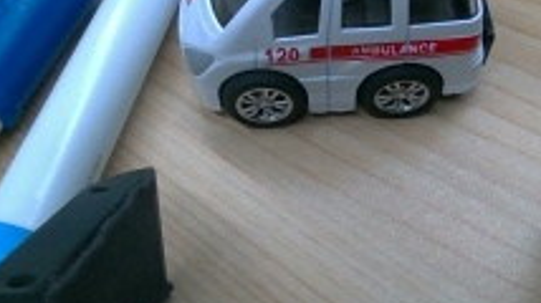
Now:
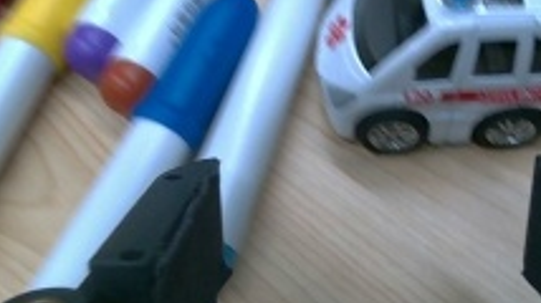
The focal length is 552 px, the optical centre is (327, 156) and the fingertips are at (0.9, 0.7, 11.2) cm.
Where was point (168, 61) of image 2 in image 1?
out of view
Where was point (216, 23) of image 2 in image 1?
out of view
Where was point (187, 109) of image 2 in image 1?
out of view
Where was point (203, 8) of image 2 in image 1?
out of view
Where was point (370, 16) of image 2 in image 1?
out of view
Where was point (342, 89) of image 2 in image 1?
[197, 49]
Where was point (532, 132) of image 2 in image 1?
[427, 96]
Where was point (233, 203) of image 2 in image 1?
[60, 188]
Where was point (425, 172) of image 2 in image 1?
[308, 148]
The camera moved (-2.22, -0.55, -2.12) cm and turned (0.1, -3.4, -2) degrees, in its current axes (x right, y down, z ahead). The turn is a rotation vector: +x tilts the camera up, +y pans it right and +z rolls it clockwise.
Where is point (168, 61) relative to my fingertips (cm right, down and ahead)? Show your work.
In image 1: out of view, so can't triangulate
Depth by eye ≈ 14.2 cm
Right of the camera = (x - centre x) × depth / focal length = (168 - 327) × 14.2 / 552 = -4.1 cm
Down from the camera = (y - centre y) × depth / focal length = (61 - 156) × 14.2 / 552 = -2.4 cm
From the fingertips = (right, down, depth) - fingertips = (-4.1, -2.4, 14.2) - (0.9, 0.7, 11.2) = (-5.0, -3.1, 3.0) cm
Between the fingers? no
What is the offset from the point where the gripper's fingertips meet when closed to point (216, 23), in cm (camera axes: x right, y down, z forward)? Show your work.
In image 1: out of view, so can't triangulate
Depth by eye ≈ 14.5 cm
Right of the camera = (x - centre x) × depth / focal length = (216 - 327) × 14.5 / 552 = -2.9 cm
Down from the camera = (y - centre y) × depth / focal length = (23 - 156) × 14.5 / 552 = -3.5 cm
From the fingertips = (right, down, depth) - fingertips = (-2.9, -3.5, 14.5) - (0.9, 0.7, 11.2) = (-3.8, -4.2, 3.3) cm
Between the fingers? no
